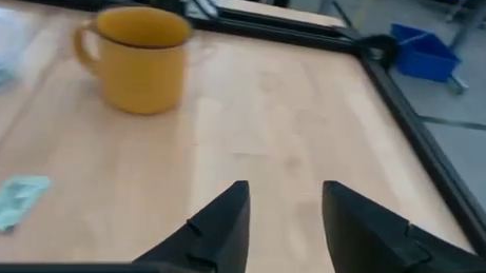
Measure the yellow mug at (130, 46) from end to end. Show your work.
True size: about 12.7 cm
Edges: (121, 107), (137, 6)
Apparent size = sqrt((137 - 121)^2 + (107 - 6)^2) = 102 px
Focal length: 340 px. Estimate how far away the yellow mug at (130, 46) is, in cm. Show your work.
Depth = focal length * true size / apparent size = 340 * 12.7 / 102 = 42.3 cm
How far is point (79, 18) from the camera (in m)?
0.553
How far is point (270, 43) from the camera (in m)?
0.637
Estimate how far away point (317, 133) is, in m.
0.457
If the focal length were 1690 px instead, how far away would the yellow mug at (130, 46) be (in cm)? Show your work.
Depth = focal length * true size / apparent size = 1690 * 12.7 / 102 = 210.4 cm
